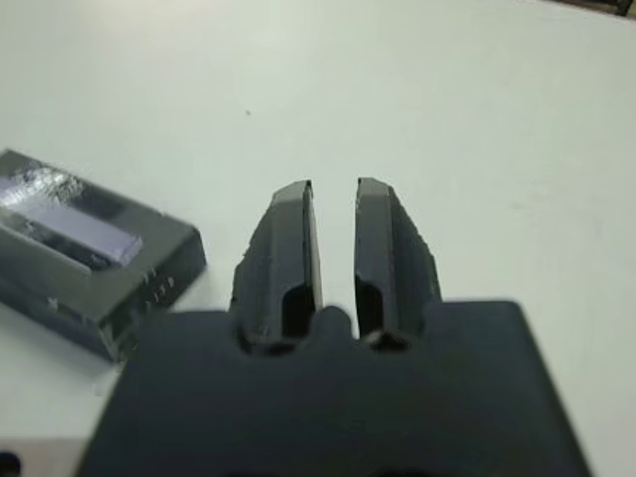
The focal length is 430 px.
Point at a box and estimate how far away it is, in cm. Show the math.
Position in the image: (81, 258)
Endpoints: (18, 310), (82, 180)
Span in the image = √((82 − 18)² + (310 − 180)²) = 145 px
Physical span ≈ 6.2 cm
Distance = focal length × physical span ÷ span in the image = 430 × 6.2 ÷ 145 = 18.4 cm
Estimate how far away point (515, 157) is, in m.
0.285
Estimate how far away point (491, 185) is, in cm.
26.2
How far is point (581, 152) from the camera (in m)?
0.294
